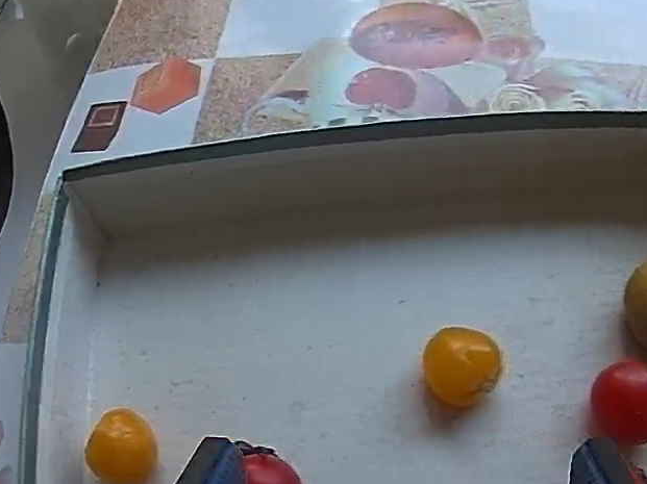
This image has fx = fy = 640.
Operator: Asked which side of the orange seen at (x=120, y=452) the red tomato seen at (x=629, y=396) is on, which answer would be a lie, left or right?
[A] left
[B] right
Robot: A
Operator: Someone behind the camera has a finger on the orange seen at (x=120, y=452). Should I tell them to slide it right or left to reach the red tomato seen at (x=629, y=396)?
[A] left
[B] right
Robot: B
Operator: A graduated filter darkens the photo progressively toward its top edge. Which of the orange seen at (x=120, y=452) or the small shiny yellow cherry tomato seen at (x=462, y=358) gets darkened more?
[A] the small shiny yellow cherry tomato
[B] the orange
Robot: A
